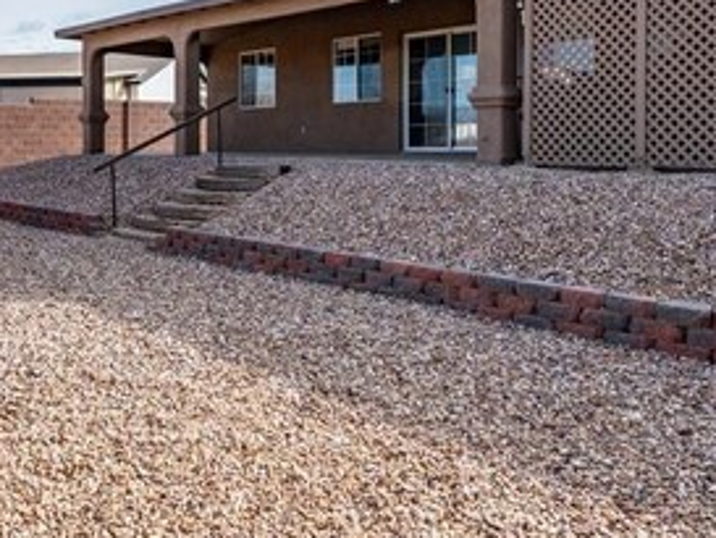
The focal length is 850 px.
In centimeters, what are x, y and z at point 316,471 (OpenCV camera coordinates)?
(-17, 78, 348)

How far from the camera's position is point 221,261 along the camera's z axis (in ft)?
28.3

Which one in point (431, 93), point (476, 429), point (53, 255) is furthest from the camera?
point (431, 93)

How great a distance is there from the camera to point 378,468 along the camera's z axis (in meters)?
3.53

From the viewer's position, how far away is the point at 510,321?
19.9 feet

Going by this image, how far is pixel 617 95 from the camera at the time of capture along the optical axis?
8.66 m

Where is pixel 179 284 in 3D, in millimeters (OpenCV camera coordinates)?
(-1576, 121, 7476)

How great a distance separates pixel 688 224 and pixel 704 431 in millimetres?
2711

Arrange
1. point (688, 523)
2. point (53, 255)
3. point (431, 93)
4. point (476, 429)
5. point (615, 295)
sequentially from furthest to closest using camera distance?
point (431, 93)
point (53, 255)
point (615, 295)
point (476, 429)
point (688, 523)

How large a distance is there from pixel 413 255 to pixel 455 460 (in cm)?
359

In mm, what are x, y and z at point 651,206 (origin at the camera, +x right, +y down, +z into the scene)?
(2285, -516, 6805)

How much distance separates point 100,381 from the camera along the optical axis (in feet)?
15.0

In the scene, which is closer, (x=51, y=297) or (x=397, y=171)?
(x=51, y=297)

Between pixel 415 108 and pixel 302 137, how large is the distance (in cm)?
270

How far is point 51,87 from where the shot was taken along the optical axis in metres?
33.9

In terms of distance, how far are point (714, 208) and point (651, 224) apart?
0.48 meters

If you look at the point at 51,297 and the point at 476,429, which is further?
the point at 51,297

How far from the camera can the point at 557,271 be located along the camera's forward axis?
20.2ft

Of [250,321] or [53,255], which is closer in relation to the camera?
[250,321]

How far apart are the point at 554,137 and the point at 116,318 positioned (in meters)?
5.20

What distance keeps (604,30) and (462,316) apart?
4.10 meters

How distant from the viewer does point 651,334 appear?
17.5 ft

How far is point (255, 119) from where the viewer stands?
16185mm
